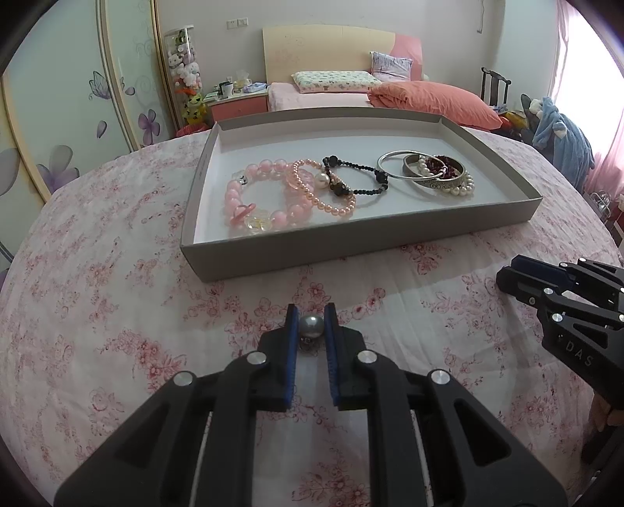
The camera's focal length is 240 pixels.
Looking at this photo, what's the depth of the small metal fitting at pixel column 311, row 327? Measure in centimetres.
Roughly 12 centimetres.

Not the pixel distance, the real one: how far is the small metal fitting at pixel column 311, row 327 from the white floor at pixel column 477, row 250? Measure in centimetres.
Roughly 14 centimetres.

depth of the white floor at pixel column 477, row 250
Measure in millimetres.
Roughly 158 millimetres.

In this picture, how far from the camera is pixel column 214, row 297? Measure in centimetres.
Roughly 14 centimetres.

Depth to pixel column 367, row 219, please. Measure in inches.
Roughly 5 inches.

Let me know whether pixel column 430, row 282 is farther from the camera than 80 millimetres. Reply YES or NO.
YES.

